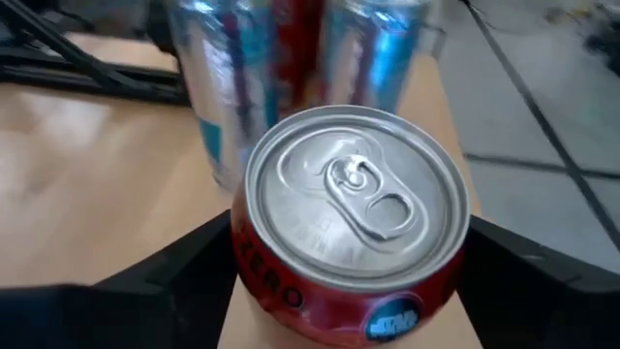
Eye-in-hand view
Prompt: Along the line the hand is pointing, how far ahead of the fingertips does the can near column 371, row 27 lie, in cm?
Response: About 6.8 centimeters along the axis.

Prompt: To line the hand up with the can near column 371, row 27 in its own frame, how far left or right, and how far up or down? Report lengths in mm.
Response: The gripper should go 18 millimeters right and 68 millimeters up.

